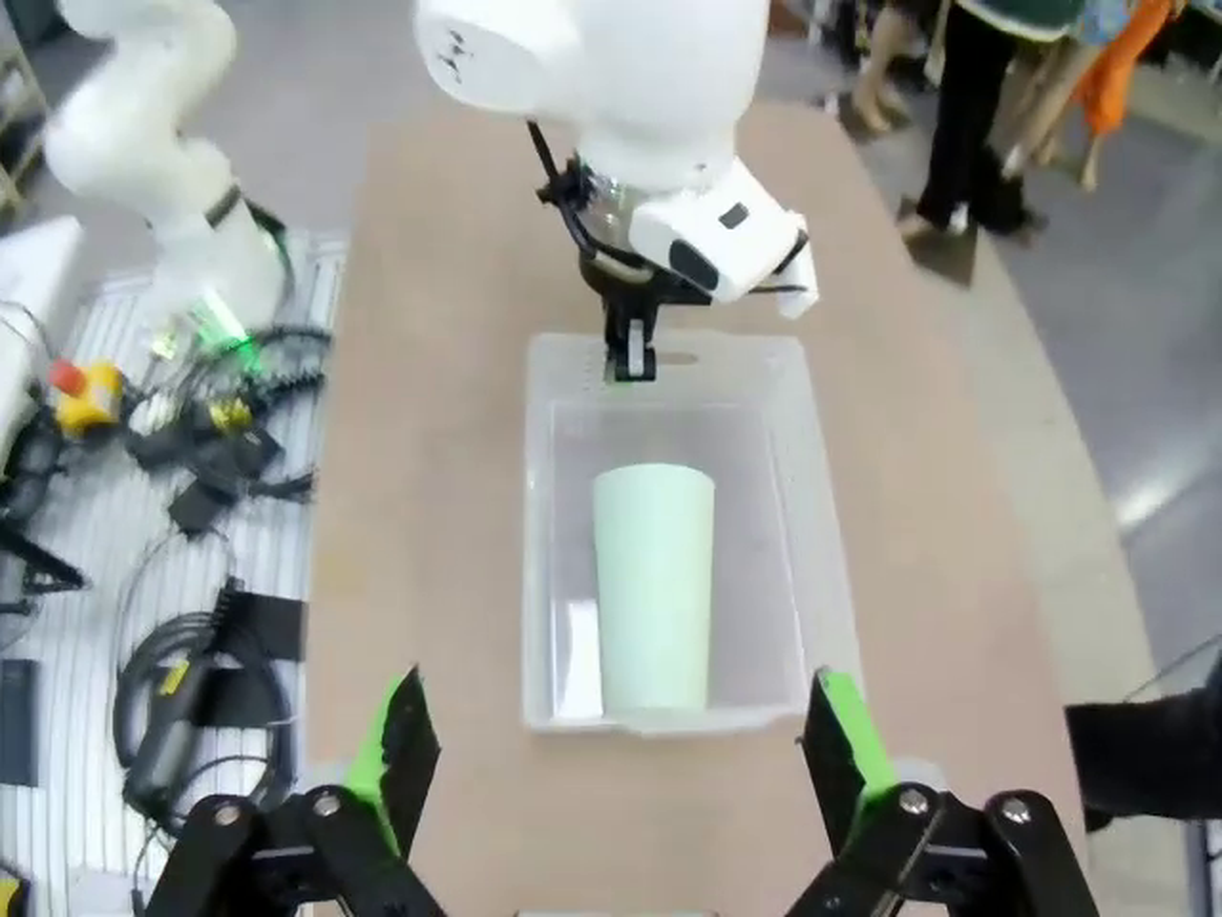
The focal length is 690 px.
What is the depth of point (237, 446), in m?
0.685
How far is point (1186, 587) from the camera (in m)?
1.404
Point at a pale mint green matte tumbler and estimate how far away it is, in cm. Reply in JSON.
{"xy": [652, 507], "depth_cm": 42.9}
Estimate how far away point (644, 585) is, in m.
0.417
